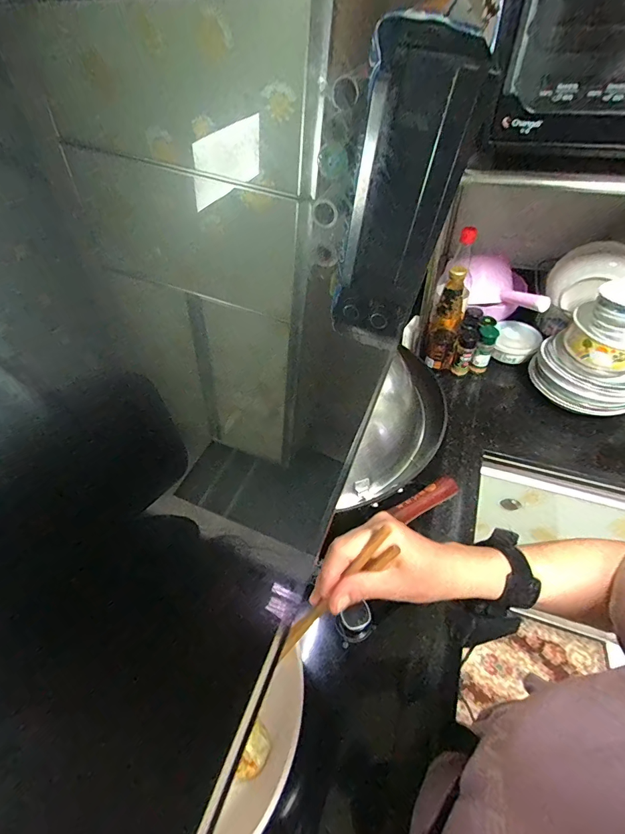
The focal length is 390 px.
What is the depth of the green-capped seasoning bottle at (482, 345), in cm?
87.0
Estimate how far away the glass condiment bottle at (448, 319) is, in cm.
81.2
